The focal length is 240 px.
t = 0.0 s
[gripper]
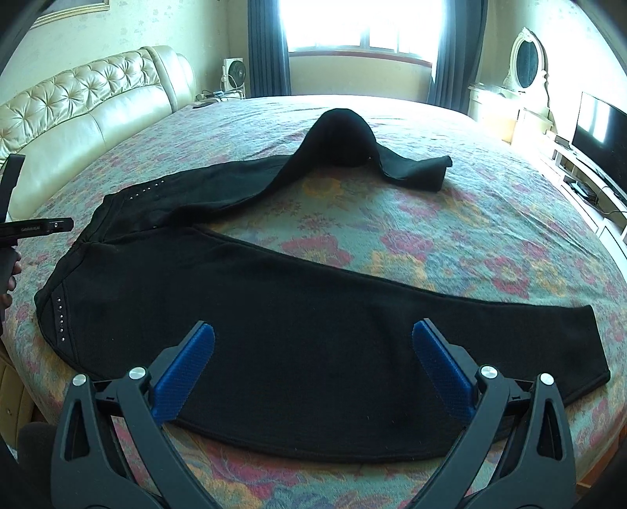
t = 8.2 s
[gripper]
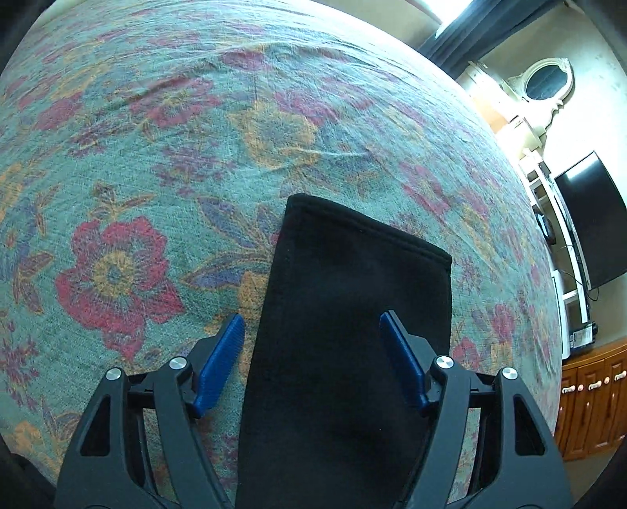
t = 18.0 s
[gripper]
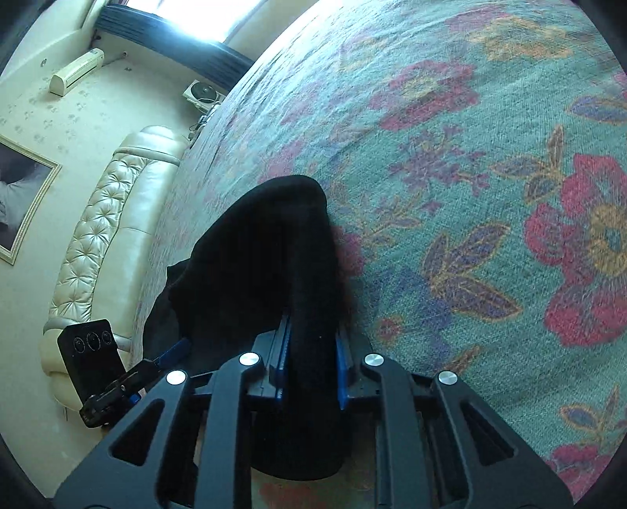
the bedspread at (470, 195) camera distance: 84 mm
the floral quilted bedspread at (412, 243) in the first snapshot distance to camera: 294 mm
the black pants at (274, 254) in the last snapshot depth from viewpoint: 131 mm
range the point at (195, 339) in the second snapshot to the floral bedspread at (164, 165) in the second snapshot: 99 mm
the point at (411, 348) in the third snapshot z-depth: 86 mm
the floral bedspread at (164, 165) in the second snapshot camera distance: 115 mm
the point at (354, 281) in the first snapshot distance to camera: 236 mm
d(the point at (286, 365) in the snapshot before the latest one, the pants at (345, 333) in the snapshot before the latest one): 35 mm
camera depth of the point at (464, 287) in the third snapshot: 78 mm
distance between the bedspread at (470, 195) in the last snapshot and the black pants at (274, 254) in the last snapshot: 102 mm
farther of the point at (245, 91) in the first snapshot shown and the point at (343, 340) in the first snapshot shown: the point at (245, 91) in the first snapshot shown
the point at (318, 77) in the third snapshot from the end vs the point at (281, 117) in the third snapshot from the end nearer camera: the point at (281, 117) in the third snapshot from the end
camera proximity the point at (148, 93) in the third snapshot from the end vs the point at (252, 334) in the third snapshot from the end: the point at (252, 334) in the third snapshot from the end
